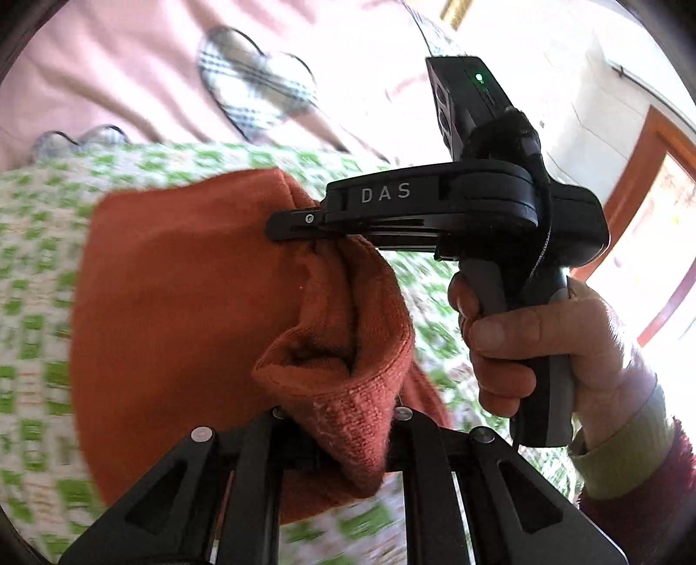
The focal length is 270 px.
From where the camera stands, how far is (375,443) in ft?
0.22

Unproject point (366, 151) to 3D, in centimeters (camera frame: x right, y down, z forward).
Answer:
(4.7, -27.7, 47.9)

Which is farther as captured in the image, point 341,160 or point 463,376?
point 341,160

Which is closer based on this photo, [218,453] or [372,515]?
[218,453]

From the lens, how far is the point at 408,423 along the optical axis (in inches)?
2.93

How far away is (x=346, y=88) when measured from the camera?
0.38 m

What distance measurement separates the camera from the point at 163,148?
0.29m

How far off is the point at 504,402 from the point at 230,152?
43.5 cm

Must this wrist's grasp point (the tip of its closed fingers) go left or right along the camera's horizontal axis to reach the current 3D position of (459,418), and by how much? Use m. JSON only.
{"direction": "right", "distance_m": 0.110}

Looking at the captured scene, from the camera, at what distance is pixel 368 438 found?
0.07 meters

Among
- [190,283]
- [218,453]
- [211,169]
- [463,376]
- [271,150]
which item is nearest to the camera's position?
[218,453]

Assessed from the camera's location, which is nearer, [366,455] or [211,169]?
[366,455]

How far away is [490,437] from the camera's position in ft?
0.21

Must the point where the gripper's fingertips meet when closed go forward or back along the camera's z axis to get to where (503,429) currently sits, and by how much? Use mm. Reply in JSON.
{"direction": "forward", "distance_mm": 83}

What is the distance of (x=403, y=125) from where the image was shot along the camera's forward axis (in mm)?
480

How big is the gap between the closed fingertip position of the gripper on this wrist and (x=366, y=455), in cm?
6.7

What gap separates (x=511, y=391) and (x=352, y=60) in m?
0.52

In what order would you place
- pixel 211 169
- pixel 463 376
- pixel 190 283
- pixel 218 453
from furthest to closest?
pixel 211 169, pixel 463 376, pixel 190 283, pixel 218 453

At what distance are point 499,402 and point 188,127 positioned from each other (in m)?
0.48

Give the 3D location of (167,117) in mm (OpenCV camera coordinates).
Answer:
(-259, -259, 273)

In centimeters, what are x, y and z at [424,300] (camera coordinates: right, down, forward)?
(9.6, 1.1, 30.5)

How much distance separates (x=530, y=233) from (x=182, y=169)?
1.255 ft

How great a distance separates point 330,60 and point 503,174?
448mm

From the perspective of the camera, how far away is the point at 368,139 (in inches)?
18.15

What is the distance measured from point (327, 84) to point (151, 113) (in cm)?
28.7

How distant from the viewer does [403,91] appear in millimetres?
437

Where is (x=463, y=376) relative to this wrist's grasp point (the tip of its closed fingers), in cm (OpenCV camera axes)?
(12.5, 5.3, 11.8)
